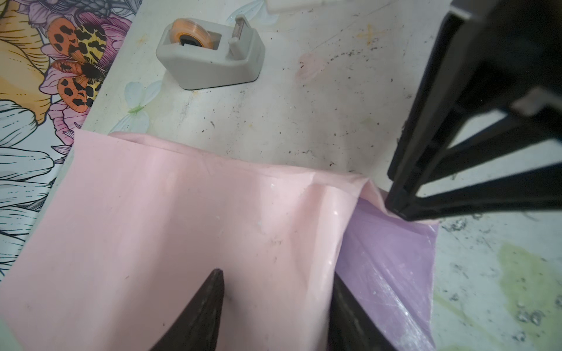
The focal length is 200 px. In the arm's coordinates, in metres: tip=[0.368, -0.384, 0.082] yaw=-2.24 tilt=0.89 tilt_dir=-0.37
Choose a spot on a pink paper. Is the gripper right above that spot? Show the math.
Pink paper: at (161, 211)
Spot straight below the gripper: (302, 271)
Error right in the image ~ -0.076 m
Error up in the image ~ 0.037 m
Image right, in the arm's axes = (cos(yaw), sin(yaw)) = (cos(-2.24), sin(-2.24)) = (-0.620, -0.784)
Image up, in the arm's axes = (-sin(yaw), cos(yaw)) = (0.784, -0.620)
Move = error right * image right + error up * image up = -0.076 * (-0.620, -0.784) + 0.037 * (0.784, -0.620) = (0.076, 0.037) m
Target = tip + move = (0.368, -0.384) + (0.076, 0.037) = (0.444, -0.347) m
Length of the move = sqrt(0.076**2 + 0.037**2) = 0.085 m
Lined up (within 0.02 m)? 0.085 >= 0.02, so no
